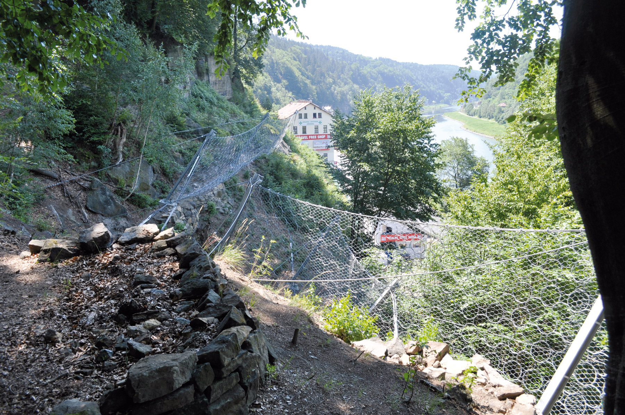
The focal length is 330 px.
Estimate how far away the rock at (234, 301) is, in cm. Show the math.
Edge pixels: (221, 298), (245, 307)
Actual span ~ 16.1 cm
Apparent span = sqrt((245 - 221)**2 + (307 - 298)**2) = 26 px
Distance = focal length * actual span / apparent span = 330 * 16.1 / 26 = 204.3 cm
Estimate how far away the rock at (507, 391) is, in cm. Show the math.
Edge pixels: (496, 396), (522, 388)
Actual span ~ 20.1 cm
Apparent span = sqrt((522 - 496)**2 + (396 - 388)**2) = 27 px
Distance = focal length * actual span / apparent span = 330 * 20.1 / 27 = 245.7 cm
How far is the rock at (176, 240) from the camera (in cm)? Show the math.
Edge pixels: (167, 245), (187, 235)
Actual span ~ 20.1 cm
Apparent span = sqrt((187 - 167)**2 + (245 - 235)**2) = 22 px
Distance = focal length * actual span / apparent span = 330 * 20.1 / 22 = 301.5 cm
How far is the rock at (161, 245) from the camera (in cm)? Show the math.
Edge pixels: (151, 248), (167, 242)
Actual span ~ 15.4 cm
Apparent span = sqrt((167 - 151)**2 + (248 - 242)**2) = 17 px
Distance = focal length * actual span / apparent span = 330 * 15.4 / 17 = 298.9 cm
